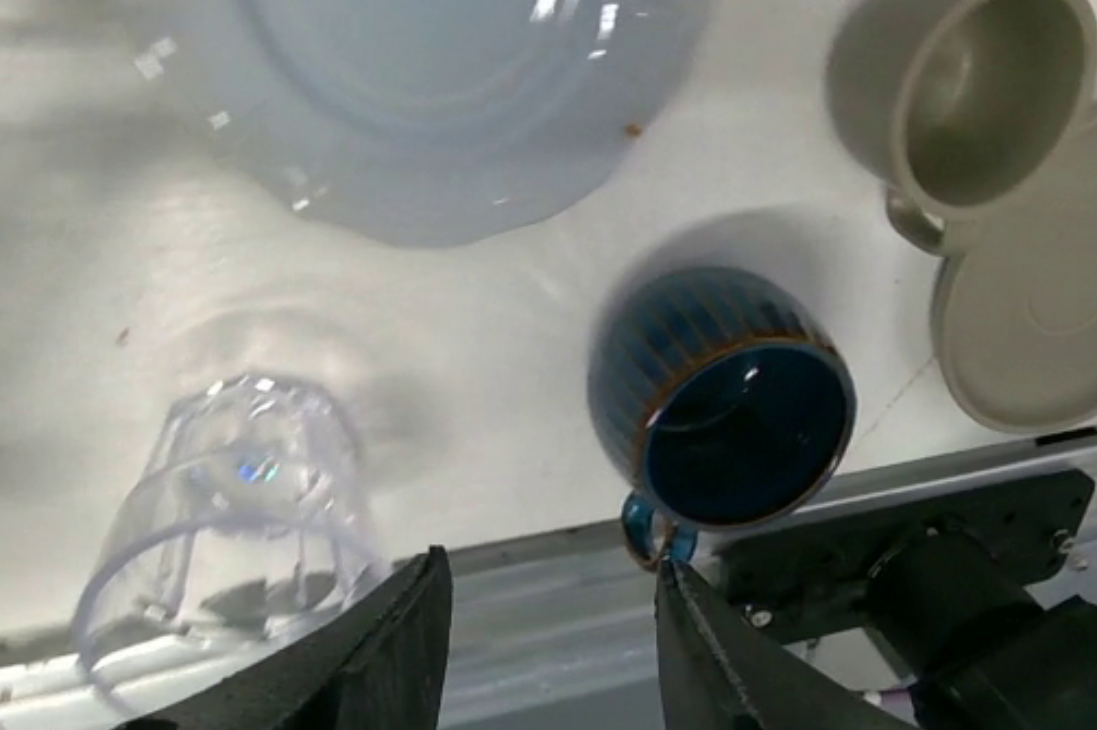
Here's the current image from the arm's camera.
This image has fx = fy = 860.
Question: Left or right: which way does the blue cup located at 722,391 travel to reach the beige cup located at 965,68 in this shot?
Answer: right

Question: width of the blue cup located at 722,391 less than 7 inches? True or false?
Answer: true

Question: Ignoring horizontal offset, is the beige cup located at 965,68 down or up from the blue cup located at 722,391 in the frame?
Answer: up

